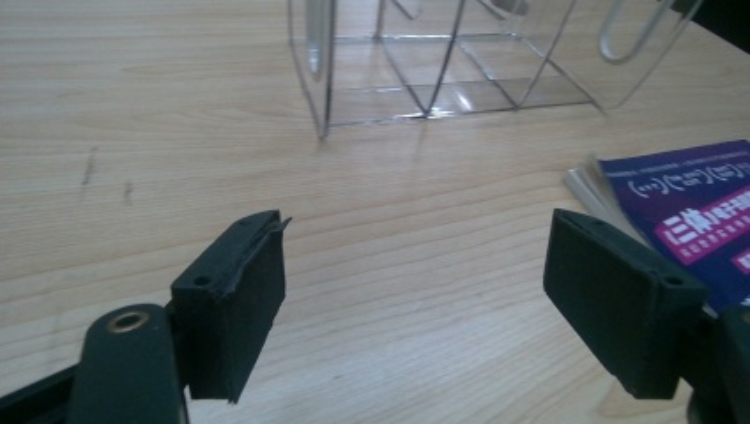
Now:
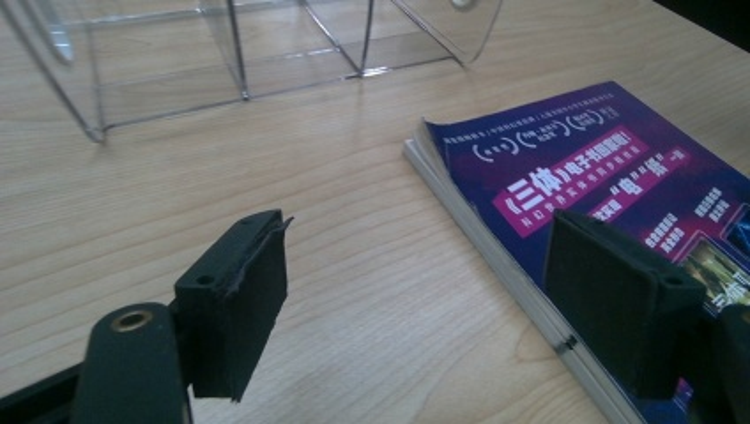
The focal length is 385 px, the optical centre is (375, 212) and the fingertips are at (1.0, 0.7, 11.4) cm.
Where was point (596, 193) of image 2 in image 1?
[744, 237]
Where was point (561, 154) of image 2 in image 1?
[707, 199]
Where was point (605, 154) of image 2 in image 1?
[748, 205]
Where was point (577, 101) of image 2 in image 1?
[715, 154]
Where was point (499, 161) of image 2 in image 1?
[653, 198]
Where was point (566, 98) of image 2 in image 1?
[705, 150]
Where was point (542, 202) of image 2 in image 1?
[696, 238]
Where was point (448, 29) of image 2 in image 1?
[590, 76]
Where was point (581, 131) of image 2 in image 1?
[722, 181]
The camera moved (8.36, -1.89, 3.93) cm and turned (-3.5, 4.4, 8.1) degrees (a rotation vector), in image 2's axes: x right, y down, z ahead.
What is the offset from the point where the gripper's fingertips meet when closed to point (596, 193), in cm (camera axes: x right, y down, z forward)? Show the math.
Same point in image 1: (744, 237)
Lens distortion: small
With the camera's turn undone = (744, 237) rotated by (3.5, -4.4, -8.1) degrees = (690, 166)
Disparity in x = 690 − 596 = 94 px
Pixels from centre = 690 − 375 = 315 px
Depth = (focal length × move right − pixels from centre × move ahead) / disparity = (385 × 8.36 − 315 × 3.93) / 94 = (3218.6 − 1237.95) / 94 = 1980.65 / 94 = 21.1 cm
Right of the camera = (x − centre x) × depth / focal length = (596 − 375) × 21.1 / 385 = 12.1 cm
Down from the camera = (y − centre y) × depth / focal length = (193 − 212) × 21.1 / 385 = -1.0 cm
From the fingertips = (right, down, depth) − fingertips = (12.1, -1.0, 21.1) − (1.0, 0.7, 11.4) = (11.1, -1.7, 9.7) cm
Between the fingers? no
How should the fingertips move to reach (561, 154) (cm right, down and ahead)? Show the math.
Same point in image 1: (707, 199)
Lens distortion: small
With the camera's turn undone = (707, 199) rotated by (3.5, -4.4, -8.1) degrees = (654, 135)
Disparity in x = 654 − 561 = 93 px
Pixels from centre = 654 − 375 = 279 px
Depth = (focal length × move right − pixels from centre × move ahead) / disparity = (385 × 8.36 − 279 × 3.93) / 93 = (3218.6 − 1096.47) / 93 = 2122.13 / 93 = 22.8 cm
Right of the camera = (x − centre x) × depth / focal length = (561 − 375) × 22.8 / 385 = 11.0 cm
Down from the camera = (y − centre y) × depth / focal length = (154 − 212) × 22.8 / 385 = -3.4 cm
From the fingertips = (right, down, depth) − fingertips = (11.0, -3.4, 22.8) − (1.0, 0.7, 11.4) = (10.0, -4.1, 11.4) cm
Between the fingers? no
